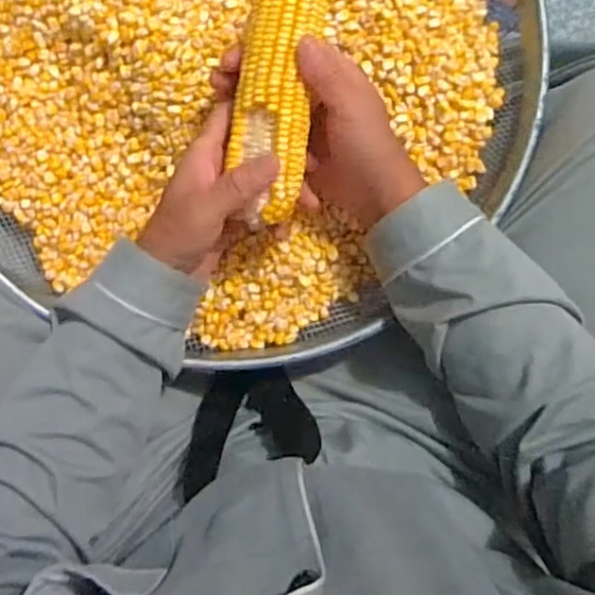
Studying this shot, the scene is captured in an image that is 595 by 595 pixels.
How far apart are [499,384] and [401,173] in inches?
5.96

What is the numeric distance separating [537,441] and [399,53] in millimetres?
297

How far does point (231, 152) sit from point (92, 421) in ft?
0.659

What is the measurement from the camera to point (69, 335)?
0.434 m

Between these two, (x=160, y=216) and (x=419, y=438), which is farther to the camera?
(x=419, y=438)

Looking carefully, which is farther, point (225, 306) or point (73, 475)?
point (225, 306)

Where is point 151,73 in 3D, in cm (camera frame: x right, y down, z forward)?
(-11.4, -17.5, 47.2)

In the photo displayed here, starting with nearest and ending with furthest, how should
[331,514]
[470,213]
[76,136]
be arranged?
[331,514]
[470,213]
[76,136]

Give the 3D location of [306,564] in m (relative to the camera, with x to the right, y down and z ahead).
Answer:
(0.002, 0.120, 0.321)

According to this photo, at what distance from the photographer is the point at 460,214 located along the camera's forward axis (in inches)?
18.00

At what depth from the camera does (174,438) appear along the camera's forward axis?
505mm

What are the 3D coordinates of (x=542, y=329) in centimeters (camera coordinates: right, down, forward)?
(15.6, 1.7, 44.5)

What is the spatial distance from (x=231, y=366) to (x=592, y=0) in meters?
0.795

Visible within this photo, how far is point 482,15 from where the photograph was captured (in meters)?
0.530

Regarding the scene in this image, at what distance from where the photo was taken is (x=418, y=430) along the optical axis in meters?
0.512

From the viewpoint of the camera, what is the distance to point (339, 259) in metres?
0.532

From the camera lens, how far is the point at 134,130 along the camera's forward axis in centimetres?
50.5

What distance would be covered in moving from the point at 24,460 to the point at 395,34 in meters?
0.416

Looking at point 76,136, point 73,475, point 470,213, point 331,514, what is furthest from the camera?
point 76,136

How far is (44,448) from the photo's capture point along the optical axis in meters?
0.411

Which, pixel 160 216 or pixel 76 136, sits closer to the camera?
pixel 160 216

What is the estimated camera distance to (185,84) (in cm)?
48.1

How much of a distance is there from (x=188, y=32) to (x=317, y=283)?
22.7cm
